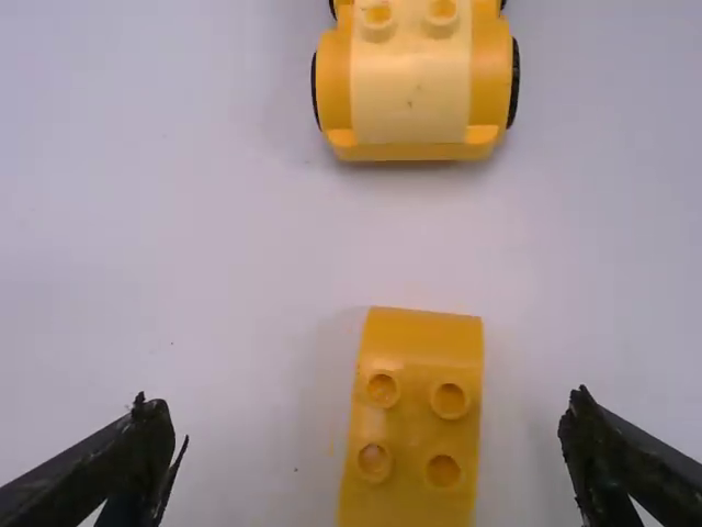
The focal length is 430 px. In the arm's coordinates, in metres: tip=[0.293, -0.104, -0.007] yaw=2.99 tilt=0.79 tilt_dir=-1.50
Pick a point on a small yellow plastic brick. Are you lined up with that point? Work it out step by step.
Small yellow plastic brick: pixel (411, 423)
Spot straight below the gripper: (370, 421)
Gap right in the image ≈ 0.010 m
Gap up in the image ≈ 0.000 m
Image right, in the arm's axes = (cos(yaw), sin(yaw)) = (cos(2.99), sin(2.99)) = (-0.989, 0.151)
Image up, in the arm's axes = (-sin(yaw), cos(yaw)) = (-0.151, -0.989)
Move = gap right · image right + gap up · image up = 0.010 · (-0.989, 0.151) + 0.000 · (-0.151, -0.989) = (-0.010, 0.002) m
New position = tip + move = (0.293, -0.104) + (-0.010, 0.002) = (0.283, -0.102) m
Length of the move = √((-0.010)² + 0.002²) = 0.010 m
Lined up (within 0.02 m)? 0.010 < 0.02, so yes
